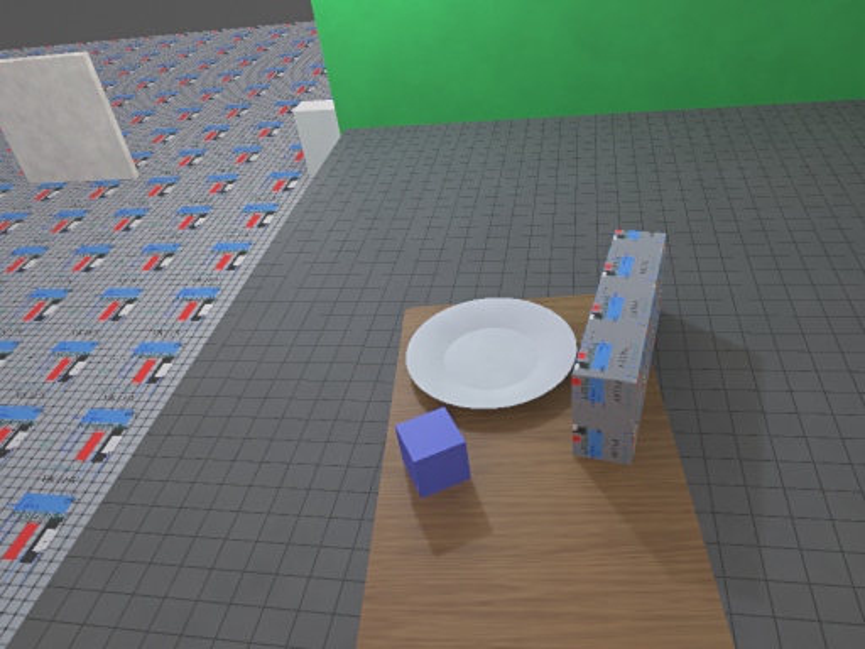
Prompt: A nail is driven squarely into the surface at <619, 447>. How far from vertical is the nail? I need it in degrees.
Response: 90

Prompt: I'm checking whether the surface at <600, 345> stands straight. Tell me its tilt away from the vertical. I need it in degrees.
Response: 90

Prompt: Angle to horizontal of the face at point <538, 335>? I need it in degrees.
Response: 21

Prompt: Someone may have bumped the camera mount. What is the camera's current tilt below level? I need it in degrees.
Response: 37

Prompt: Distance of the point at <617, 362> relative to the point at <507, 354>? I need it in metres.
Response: 0.17

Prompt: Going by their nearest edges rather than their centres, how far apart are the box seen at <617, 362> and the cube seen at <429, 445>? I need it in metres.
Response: 0.09

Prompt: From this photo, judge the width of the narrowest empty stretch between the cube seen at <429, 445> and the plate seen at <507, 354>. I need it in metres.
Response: 0.03

